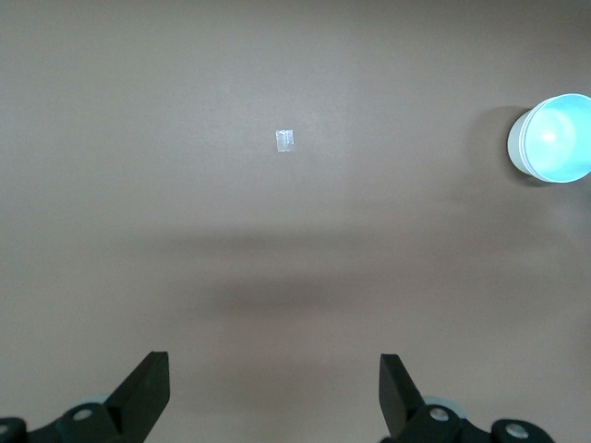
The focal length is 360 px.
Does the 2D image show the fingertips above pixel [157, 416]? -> Yes.
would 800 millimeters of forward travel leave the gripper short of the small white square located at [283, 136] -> no
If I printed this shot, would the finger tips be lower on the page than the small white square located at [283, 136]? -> Yes.
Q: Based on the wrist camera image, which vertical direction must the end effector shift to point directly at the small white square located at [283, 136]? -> As shown by the wrist cam, the gripper reaches the small white square located at [283, 136] in aim by moving up.
